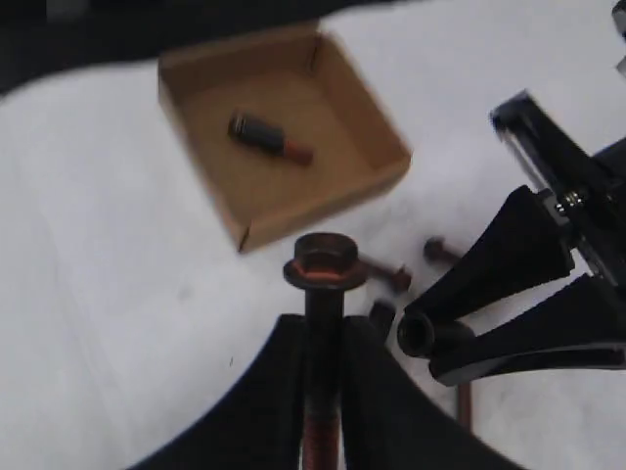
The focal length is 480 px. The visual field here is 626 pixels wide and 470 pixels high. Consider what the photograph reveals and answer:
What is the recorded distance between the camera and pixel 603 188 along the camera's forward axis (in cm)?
18.4

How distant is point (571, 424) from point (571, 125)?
0.295 m

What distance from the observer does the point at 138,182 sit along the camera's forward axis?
0.346m

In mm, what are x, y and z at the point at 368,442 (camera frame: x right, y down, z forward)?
(8, 34, 73)

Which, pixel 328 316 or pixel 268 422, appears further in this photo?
pixel 328 316

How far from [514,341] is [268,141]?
9.06 inches

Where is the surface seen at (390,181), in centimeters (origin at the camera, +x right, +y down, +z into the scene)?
(5.9, -2.5, 37.2)

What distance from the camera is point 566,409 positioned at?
352 millimetres

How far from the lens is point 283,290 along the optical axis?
33.8cm

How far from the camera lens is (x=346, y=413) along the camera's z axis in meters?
0.100

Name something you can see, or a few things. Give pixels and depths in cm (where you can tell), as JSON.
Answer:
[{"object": "white bench cover", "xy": [99, 294], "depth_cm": 30.5}, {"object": "short black cylindrical sleeve", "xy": [415, 335]}]

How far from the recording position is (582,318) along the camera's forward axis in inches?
7.08

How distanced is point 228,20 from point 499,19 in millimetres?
311

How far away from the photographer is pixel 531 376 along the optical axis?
35.6cm

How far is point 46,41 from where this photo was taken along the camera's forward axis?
38.1cm

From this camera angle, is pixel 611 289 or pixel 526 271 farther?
pixel 526 271

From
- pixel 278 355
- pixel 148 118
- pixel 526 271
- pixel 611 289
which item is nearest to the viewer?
pixel 278 355

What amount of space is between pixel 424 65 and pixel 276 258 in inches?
10.38
